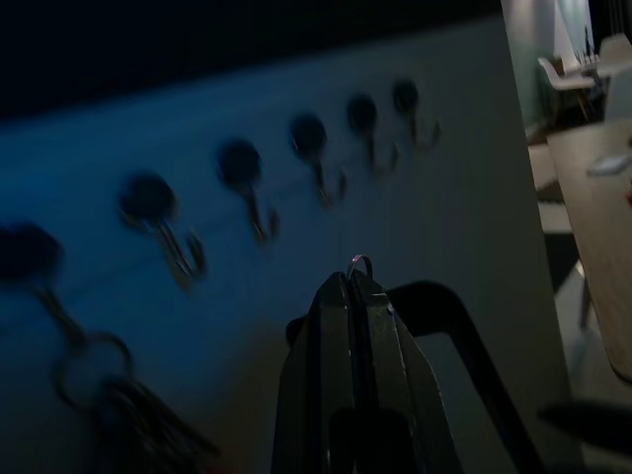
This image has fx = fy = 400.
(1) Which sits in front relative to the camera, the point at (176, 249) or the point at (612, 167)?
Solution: the point at (176, 249)
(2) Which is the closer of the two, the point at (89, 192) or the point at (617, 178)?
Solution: the point at (89, 192)
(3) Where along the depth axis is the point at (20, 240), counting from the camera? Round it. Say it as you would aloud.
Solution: eleven centimetres
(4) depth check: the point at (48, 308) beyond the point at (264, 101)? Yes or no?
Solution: no
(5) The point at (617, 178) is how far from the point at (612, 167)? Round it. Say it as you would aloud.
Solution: seven centimetres
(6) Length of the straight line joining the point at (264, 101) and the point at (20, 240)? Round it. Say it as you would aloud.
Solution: eleven centimetres
